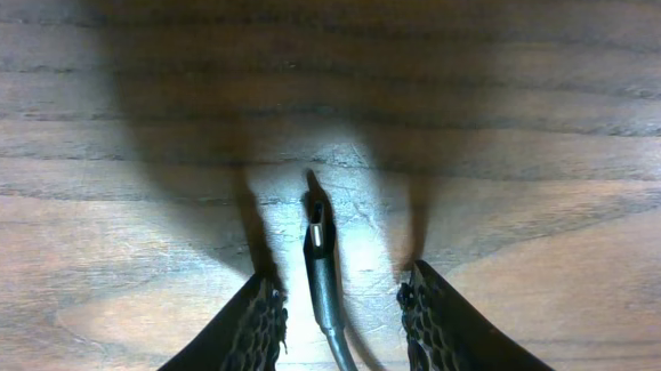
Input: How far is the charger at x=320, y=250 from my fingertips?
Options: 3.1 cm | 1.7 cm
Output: 1.7 cm
